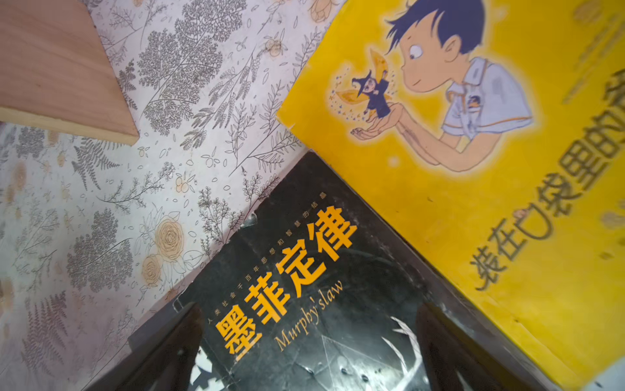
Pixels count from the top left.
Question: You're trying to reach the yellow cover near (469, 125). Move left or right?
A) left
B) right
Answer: B

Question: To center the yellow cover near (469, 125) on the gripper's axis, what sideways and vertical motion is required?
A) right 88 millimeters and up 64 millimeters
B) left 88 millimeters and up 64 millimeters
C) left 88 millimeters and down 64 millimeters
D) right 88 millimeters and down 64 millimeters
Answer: A

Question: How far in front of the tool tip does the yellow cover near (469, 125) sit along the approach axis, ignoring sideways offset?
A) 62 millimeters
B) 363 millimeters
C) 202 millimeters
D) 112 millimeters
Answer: A

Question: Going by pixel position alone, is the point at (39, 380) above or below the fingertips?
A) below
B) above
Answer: A

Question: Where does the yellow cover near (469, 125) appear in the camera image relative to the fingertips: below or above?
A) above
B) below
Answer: A

